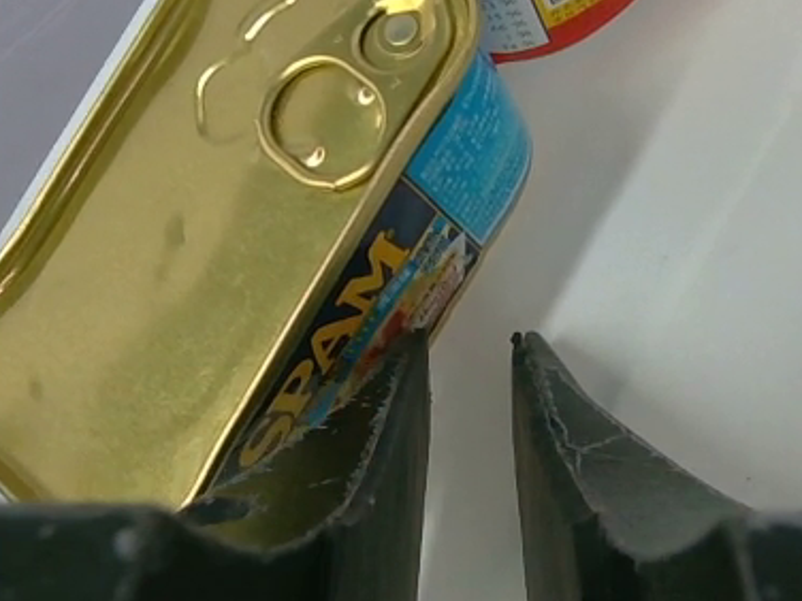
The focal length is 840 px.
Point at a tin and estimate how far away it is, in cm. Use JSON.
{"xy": [293, 173], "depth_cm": 11.8}
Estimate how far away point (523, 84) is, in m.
0.165
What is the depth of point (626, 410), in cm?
14.3
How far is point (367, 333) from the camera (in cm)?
13.1
